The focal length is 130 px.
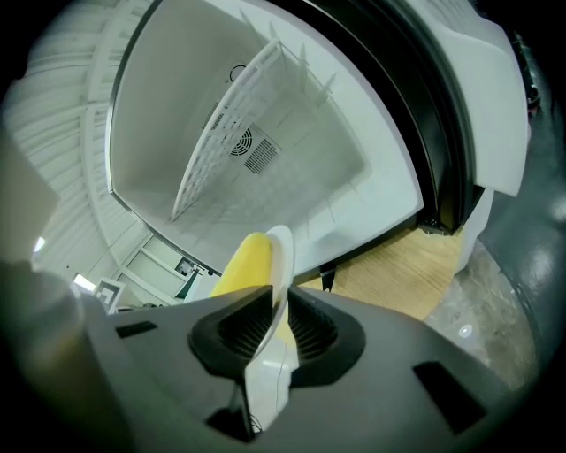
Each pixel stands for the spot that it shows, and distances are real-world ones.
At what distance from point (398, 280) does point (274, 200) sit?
12.91 inches

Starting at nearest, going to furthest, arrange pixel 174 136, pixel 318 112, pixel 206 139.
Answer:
pixel 206 139
pixel 318 112
pixel 174 136

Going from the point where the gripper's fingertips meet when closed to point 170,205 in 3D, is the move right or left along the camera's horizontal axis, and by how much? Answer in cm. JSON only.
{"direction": "left", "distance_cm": 26.0}

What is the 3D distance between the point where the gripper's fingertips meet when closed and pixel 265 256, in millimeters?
42

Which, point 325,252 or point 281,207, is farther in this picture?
point 281,207

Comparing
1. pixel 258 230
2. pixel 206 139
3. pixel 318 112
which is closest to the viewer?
pixel 206 139

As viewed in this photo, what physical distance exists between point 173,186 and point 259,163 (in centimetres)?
23.7

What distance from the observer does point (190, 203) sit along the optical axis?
0.296 m

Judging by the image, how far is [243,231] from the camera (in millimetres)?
390

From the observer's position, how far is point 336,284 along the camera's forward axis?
22.1 centimetres

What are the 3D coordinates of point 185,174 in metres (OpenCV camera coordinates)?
(-0.158, -0.081, 0.182)

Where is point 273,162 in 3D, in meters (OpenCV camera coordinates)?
(-0.021, -0.150, 0.307)

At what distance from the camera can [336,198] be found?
27.8 cm

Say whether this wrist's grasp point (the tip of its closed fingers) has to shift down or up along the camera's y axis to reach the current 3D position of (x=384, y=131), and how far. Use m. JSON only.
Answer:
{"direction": "up", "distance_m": 0.144}

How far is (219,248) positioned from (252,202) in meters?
0.159

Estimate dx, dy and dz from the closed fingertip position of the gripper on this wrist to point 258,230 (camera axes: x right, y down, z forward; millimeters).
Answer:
(-70, -32, 321)

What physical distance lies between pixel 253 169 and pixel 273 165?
0.054 meters

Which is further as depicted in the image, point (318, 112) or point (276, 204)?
point (276, 204)

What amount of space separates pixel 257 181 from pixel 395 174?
0.300 meters

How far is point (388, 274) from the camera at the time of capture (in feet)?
0.526

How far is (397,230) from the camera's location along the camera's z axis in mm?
160

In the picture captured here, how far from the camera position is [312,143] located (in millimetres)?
266

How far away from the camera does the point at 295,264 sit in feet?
0.848

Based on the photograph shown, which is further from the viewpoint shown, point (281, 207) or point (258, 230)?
point (258, 230)

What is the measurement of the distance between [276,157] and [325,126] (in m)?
0.131

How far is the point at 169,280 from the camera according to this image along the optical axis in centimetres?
318.1

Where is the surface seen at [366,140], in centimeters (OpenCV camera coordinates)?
(11.7, -11.7, 14.9)
